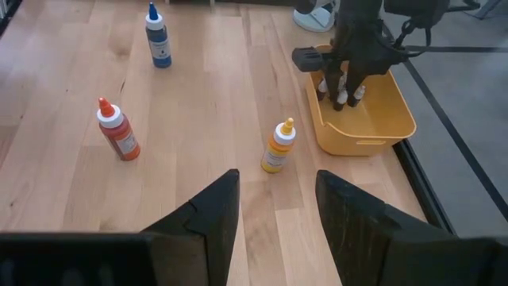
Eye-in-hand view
Does a leftward translation of the gripper move it toward the orange-capped bottle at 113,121? Write 1 for yes and 0 for no.
Answer:
1
Which way across the photo must the yellow bin at 376,118 be dragged so that it reaches the orange-capped bottle? Answer right or left.
Answer:
left
The orange-capped bottle stays put; to reach it, must the yellow bin at 376,118 move farther from the camera or closer to it?
Answer:
closer
